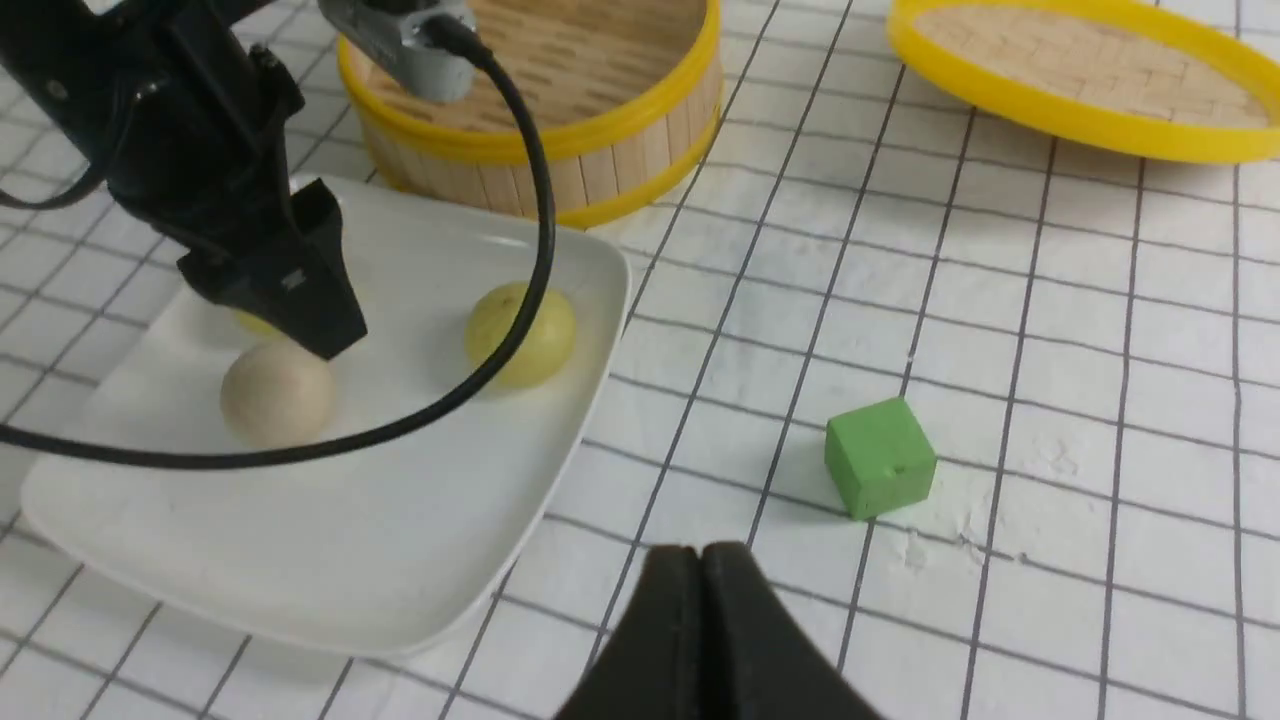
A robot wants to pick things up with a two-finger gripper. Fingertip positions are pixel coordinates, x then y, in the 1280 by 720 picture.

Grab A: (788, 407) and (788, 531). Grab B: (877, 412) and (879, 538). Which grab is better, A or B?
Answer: B

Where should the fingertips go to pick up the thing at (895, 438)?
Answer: [[863, 399], [889, 554]]

